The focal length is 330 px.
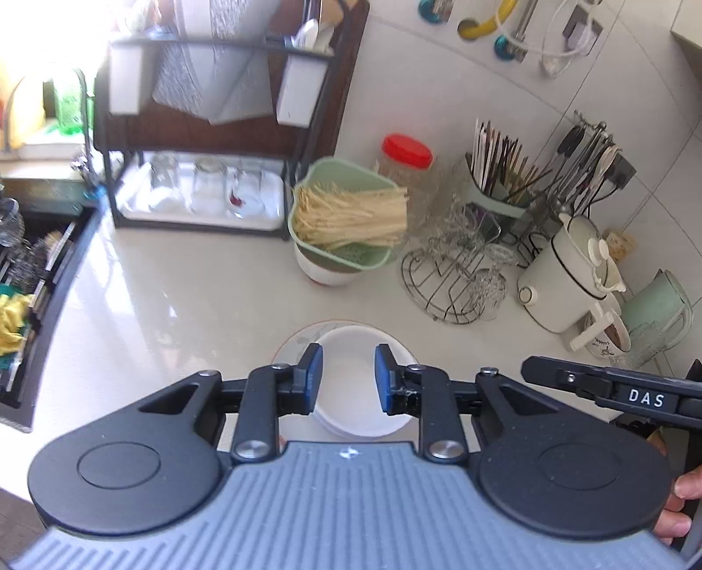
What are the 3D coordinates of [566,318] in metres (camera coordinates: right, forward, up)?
(0.439, 0.559, -0.088)

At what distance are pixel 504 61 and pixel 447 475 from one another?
662 mm

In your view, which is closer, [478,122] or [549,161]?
[478,122]

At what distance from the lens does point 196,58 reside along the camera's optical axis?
289 millimetres

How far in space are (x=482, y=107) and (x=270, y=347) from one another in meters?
0.567

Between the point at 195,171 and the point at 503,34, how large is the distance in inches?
22.88

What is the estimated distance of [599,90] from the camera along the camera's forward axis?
0.498m

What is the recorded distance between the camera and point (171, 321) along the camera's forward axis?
1.200 ft

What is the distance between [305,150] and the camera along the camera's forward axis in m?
0.411

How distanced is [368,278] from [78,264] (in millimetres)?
454

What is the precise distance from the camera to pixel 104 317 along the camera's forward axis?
1.082 feet

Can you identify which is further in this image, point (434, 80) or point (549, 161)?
point (549, 161)

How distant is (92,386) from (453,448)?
1.275 feet

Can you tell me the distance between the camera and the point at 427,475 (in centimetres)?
5.2

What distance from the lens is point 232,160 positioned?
1.553ft

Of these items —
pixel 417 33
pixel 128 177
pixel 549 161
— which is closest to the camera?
pixel 417 33

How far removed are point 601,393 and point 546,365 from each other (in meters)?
0.041

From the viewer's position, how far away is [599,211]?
80.3 cm

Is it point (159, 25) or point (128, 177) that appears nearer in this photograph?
point (159, 25)

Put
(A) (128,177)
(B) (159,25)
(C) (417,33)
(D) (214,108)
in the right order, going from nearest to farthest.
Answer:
(B) (159,25), (D) (214,108), (C) (417,33), (A) (128,177)

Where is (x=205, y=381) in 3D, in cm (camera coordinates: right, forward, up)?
(-4.3, 8.8, -3.2)

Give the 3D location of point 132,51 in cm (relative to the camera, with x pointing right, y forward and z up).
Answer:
(-24.7, 24.5, 25.5)

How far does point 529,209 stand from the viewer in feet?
2.180
